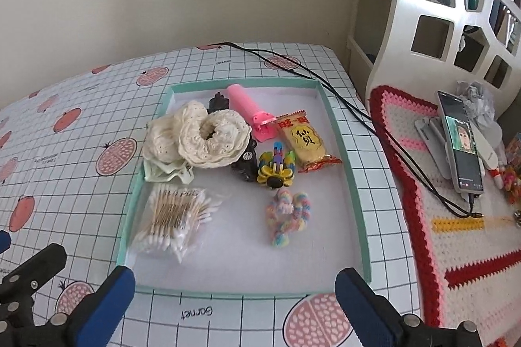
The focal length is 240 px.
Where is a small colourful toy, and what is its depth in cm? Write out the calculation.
Location: (278, 169)
Edge pixels: (274, 189), (280, 142)
Apparent size = √((280 - 274)² + (189 - 142)²) = 47 px
Actual size ≈ 4.9 cm
Distance from the camera = focal length · actual size / apparent size = 240 · 4.9 / 47 = 25.0 cm
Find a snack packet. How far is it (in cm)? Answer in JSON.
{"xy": [299, 135], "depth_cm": 26.1}
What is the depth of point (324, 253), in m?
0.216
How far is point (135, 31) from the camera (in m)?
0.484
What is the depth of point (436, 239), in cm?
20.9
